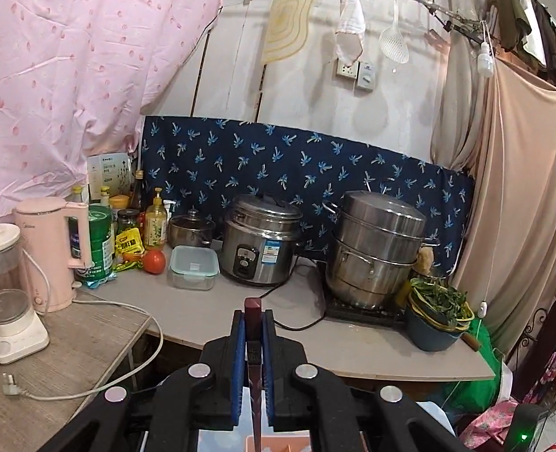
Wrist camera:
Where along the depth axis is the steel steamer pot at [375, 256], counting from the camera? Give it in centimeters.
72.8 cm
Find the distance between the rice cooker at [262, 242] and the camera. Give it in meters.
0.816 m
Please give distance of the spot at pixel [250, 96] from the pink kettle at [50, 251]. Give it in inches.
38.0 in
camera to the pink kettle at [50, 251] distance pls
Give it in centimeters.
43.2 cm
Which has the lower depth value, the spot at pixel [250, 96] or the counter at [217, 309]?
the counter at [217, 309]
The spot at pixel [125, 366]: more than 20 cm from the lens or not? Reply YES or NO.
YES
